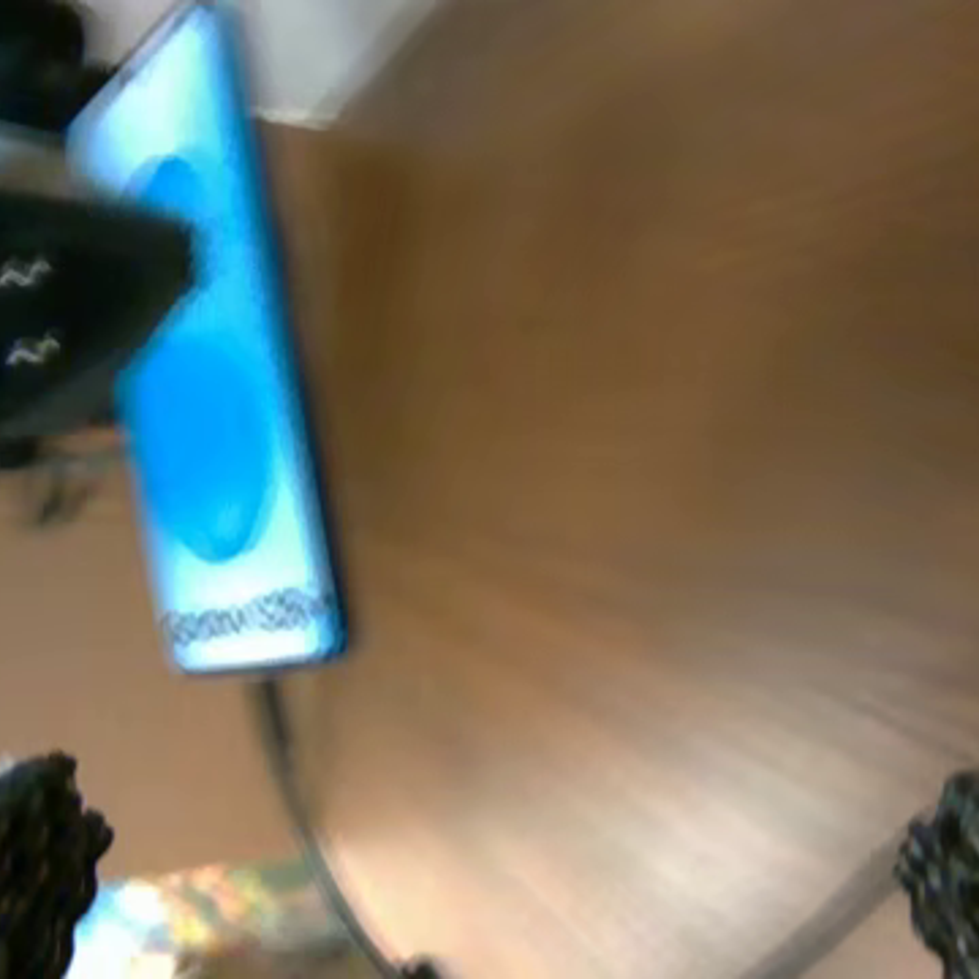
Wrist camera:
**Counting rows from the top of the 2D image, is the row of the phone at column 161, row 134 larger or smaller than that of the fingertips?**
smaller

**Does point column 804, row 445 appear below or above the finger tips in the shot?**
above

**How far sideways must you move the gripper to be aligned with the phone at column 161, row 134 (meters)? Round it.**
0.09 meters to the left

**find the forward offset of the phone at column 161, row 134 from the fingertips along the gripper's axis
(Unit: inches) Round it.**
7 inches

